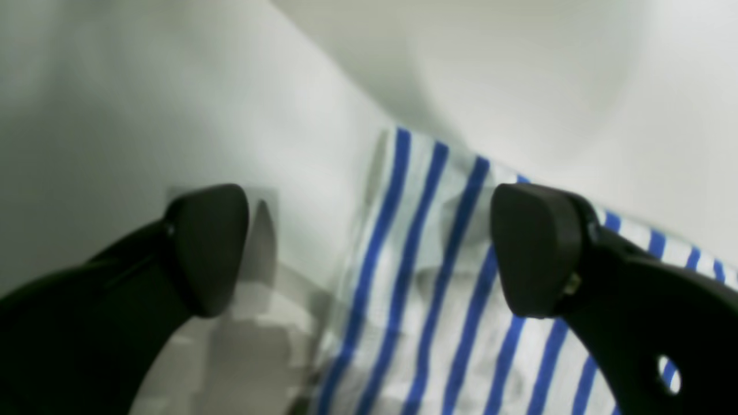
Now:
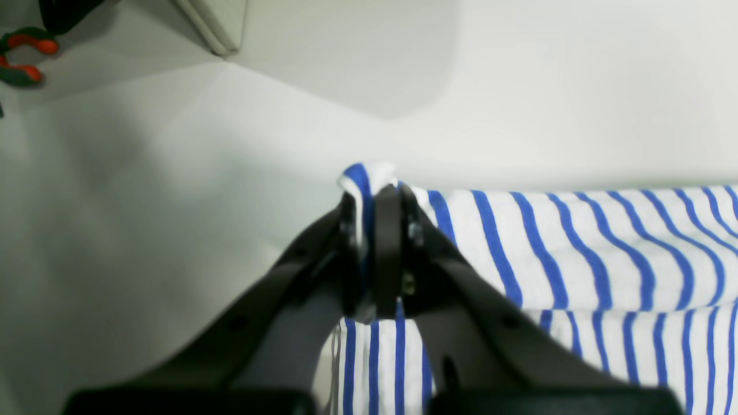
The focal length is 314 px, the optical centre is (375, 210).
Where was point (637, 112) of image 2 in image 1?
out of view
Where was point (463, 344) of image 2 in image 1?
on the gripper
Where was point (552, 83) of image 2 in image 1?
[715, 207]
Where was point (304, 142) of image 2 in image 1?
[288, 169]
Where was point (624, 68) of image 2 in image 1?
out of view
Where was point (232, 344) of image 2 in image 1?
on the gripper
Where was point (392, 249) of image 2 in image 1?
moved
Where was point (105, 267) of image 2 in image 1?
out of view
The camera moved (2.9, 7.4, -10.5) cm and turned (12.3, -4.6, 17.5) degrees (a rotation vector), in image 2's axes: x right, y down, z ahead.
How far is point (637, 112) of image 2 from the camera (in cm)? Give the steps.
Match in image 1: out of view, so can't triangulate
Depth by eye ≈ 22.5 cm
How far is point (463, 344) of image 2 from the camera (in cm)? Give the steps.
Match in image 1: it moves with the camera, so can't triangulate
Depth by eye ≈ 6.8 cm
